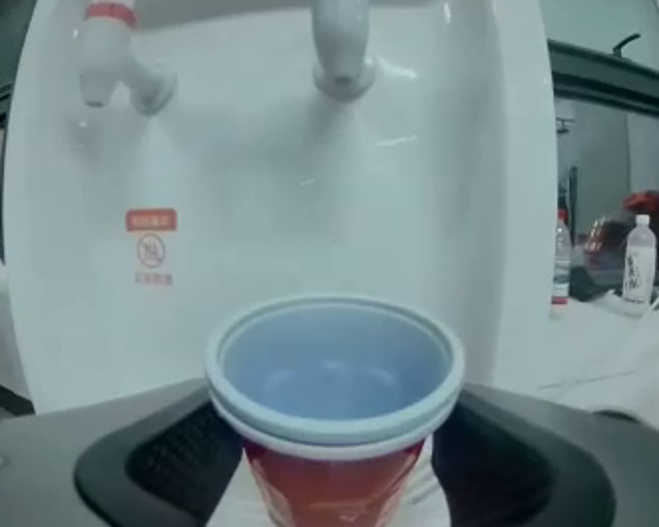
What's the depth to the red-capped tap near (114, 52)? 10.1cm
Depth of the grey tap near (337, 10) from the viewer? 8.7cm
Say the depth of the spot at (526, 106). 10.8cm
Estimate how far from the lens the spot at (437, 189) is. 13.8cm
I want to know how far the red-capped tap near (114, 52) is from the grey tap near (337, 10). 10.3cm
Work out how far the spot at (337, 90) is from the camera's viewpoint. 13.5cm
